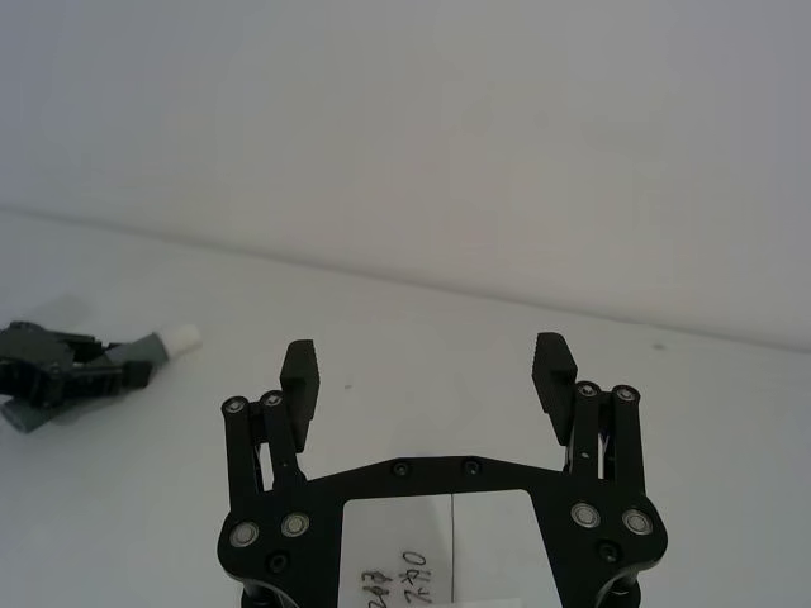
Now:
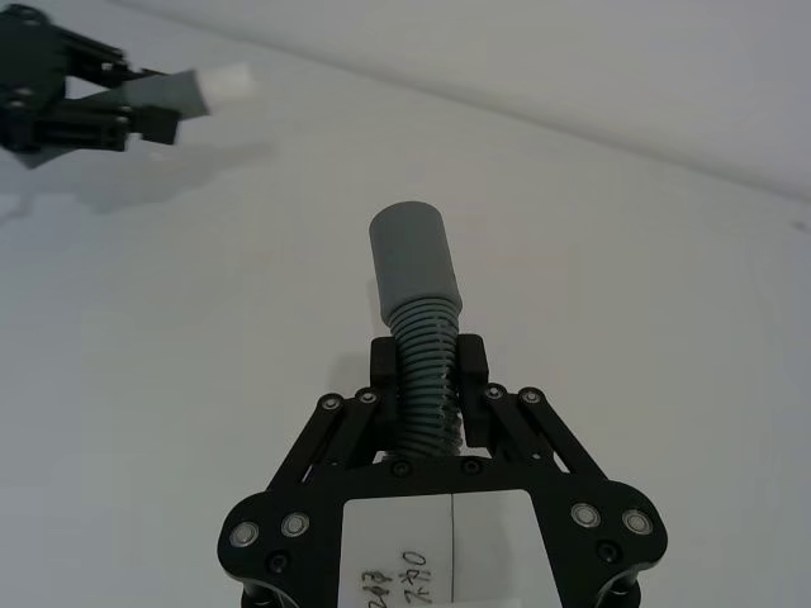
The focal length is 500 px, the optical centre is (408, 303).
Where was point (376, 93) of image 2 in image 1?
[337, 303]
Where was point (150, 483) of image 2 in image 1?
out of view
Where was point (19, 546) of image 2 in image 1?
out of view
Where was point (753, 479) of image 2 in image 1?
[680, 583]
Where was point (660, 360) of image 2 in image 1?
hidden
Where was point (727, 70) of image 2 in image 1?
[592, 273]
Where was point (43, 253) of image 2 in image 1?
[60, 463]
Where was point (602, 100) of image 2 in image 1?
[510, 297]
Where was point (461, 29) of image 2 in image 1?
[398, 253]
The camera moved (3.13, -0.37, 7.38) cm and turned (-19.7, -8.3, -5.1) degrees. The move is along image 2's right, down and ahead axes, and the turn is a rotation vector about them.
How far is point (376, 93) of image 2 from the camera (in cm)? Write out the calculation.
Same point in image 1: (337, 303)
Lens distortion: small
With the camera's turn undone = (337, 303) rotated by (19.7, 8.3, 5.1) degrees = (417, 121)
Shift in x = 417 - 376 = 41 px
Pixels from centre = 417 - 408 = 9 px
Depth = (focal length * move right - pixels from centre * move ahead) / shift = (500 * 3.13 - 9 * 7.38) / 41 = (1565 - 66.42) / 41 = 1498.58 / 41 = 36.6 cm
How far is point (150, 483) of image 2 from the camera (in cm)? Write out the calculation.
Same point in image 1: out of view, so can't triangulate
Depth by eye: about 20.8 cm
